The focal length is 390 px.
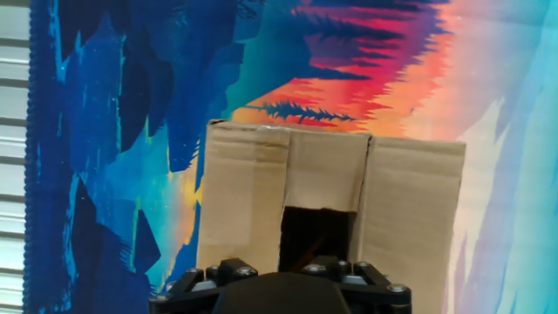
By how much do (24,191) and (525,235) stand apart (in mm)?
518

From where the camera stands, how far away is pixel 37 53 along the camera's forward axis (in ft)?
1.298

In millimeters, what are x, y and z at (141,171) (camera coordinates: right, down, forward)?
(-144, 9, 404)

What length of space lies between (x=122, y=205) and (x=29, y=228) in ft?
0.340

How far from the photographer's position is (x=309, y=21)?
386 mm

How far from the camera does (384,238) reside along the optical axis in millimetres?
240

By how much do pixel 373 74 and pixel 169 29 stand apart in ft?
0.676

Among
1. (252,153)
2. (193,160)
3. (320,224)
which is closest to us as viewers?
(252,153)

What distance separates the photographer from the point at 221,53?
0.391 m

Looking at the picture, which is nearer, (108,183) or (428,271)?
(428,271)

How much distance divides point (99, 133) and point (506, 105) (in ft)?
1.337

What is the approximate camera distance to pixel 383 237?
0.240m

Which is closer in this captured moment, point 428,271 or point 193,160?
point 428,271

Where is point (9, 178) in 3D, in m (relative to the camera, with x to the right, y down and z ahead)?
(-0.284, 0.016, 0.409)

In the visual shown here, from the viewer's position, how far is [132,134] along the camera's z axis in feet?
1.315

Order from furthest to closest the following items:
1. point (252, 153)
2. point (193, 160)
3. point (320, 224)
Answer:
1. point (193, 160)
2. point (320, 224)
3. point (252, 153)

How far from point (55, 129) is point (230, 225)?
272 mm

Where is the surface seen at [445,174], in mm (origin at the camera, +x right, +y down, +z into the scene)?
(95, 7, 230)

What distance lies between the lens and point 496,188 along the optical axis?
39.9cm

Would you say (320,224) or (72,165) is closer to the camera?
(320,224)

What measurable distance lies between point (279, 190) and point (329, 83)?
19.1 centimetres

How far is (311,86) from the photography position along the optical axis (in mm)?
392

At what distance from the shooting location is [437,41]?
385 mm
